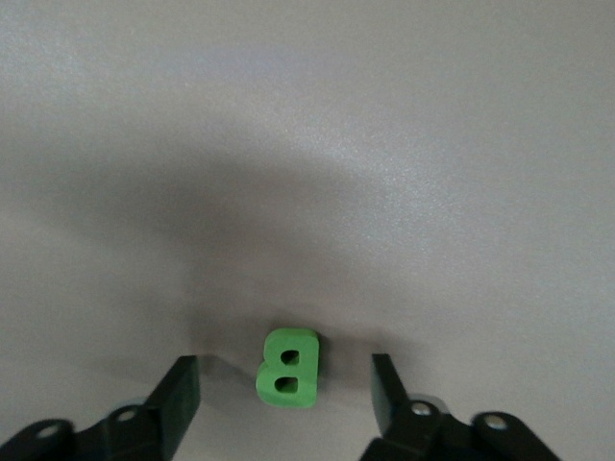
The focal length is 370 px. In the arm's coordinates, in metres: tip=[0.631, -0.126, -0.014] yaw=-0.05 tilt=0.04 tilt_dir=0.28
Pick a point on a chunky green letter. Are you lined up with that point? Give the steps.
Chunky green letter: pixel (286, 378)
Going straight down, the gripper lands at: (285, 367)
Error right in the picture ≈ 0.001 m
Error up in the picture ≈ 0.000 m
Picture right, in the arm's axes = (cos(yaw), sin(yaw)) = (cos(-0.05), sin(-0.05)) = (0.999, -0.050)
Picture up, in the arm's axes = (-sin(yaw), cos(yaw)) = (0.050, 0.999)
Move = error right × picture right + error up × picture up = 0.001 × (0.999, -0.050) + 0.000 × (0.050, 0.999) = (0.001, 0.000) m
Target = tip + move = (0.631, -0.126) + (0.001, 0.000) = (0.632, -0.126) m
Distance to move = √(0.001² + 0.000²) = 0.001 m
Lined up (within 0.02 m)? 0.001 < 0.02, so yes
